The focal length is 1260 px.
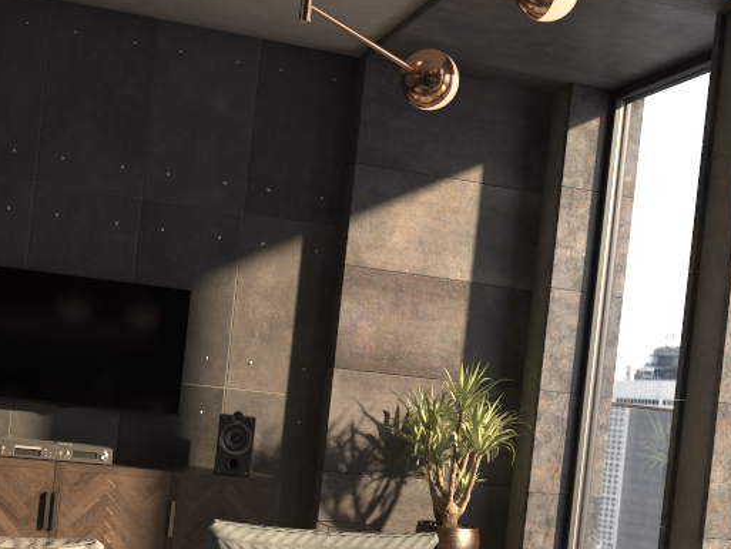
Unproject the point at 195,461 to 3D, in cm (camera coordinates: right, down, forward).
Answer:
(-98, 108, 725)

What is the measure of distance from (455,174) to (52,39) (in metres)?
2.40

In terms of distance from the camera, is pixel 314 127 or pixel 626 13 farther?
pixel 314 127

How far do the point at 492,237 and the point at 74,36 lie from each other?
104 inches

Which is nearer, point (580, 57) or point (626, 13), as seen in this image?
point (626, 13)

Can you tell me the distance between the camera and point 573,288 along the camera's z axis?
7.41 meters

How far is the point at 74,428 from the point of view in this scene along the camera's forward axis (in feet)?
23.2

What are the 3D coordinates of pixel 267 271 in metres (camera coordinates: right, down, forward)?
(-0.57, -0.01, 7.43)

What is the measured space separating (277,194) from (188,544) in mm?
2109

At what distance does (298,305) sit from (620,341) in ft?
6.20

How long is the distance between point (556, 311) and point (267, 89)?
6.97 feet

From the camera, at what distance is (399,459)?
23.4 ft

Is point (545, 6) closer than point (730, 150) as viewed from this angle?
Yes

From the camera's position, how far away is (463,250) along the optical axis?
758 cm

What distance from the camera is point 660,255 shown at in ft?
22.2

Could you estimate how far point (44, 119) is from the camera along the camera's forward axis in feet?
23.4

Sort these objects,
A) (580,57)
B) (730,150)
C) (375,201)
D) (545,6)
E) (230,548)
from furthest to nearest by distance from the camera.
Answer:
(375,201) → (580,57) → (730,150) → (545,6) → (230,548)

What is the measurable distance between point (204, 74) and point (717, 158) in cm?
304

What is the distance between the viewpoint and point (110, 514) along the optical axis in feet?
21.6

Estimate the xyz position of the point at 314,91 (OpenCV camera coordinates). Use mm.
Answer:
(-298, -1061, 7580)

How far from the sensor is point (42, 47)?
23.5 feet

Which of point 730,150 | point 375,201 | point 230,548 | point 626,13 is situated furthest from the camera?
point 375,201

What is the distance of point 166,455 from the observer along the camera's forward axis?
720 centimetres
